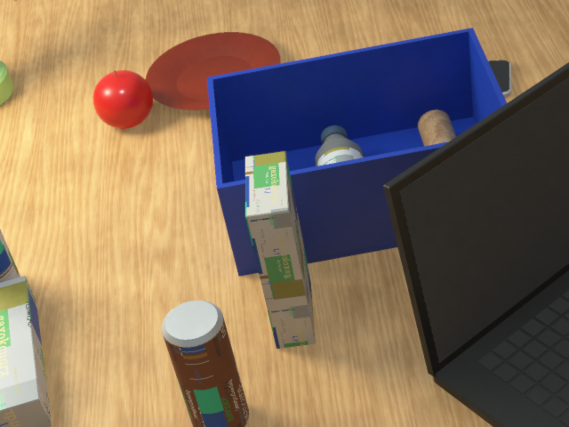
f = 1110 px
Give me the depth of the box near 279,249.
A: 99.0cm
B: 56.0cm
A
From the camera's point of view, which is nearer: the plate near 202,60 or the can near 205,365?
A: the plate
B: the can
B
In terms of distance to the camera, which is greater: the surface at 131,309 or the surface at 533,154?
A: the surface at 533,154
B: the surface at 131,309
B
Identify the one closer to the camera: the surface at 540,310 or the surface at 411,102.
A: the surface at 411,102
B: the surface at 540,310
B
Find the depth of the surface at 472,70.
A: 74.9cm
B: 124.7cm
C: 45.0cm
B
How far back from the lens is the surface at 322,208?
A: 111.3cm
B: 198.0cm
A
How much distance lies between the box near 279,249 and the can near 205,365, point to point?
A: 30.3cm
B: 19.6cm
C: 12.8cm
C
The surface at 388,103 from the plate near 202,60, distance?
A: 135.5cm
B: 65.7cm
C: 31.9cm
C
